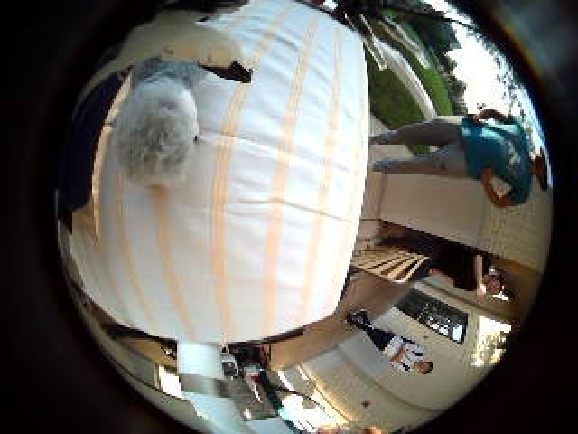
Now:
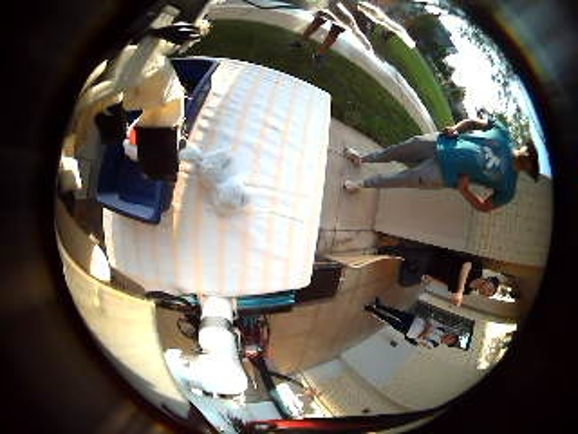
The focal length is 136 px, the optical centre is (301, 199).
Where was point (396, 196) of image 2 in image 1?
[404, 183]
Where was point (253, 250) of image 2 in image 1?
[241, 281]
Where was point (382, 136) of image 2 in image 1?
[388, 118]
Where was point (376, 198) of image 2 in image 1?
[383, 183]
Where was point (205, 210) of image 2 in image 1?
[131, 198]
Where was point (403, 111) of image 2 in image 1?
[409, 96]
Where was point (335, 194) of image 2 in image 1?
hidden
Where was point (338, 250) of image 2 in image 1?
hidden
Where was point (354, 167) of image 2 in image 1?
hidden
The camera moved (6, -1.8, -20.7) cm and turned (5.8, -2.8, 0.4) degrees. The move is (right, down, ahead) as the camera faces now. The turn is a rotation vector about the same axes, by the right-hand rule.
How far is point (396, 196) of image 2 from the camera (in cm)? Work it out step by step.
Match in image 1: (404, 183)
Lens distortion: too large to triangulate
Depth by eye ≈ 143.9 cm
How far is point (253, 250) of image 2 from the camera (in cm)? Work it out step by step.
Match in image 1: (241, 281)
Lens distortion: too large to triangulate
Depth by eye ≈ 34.8 cm
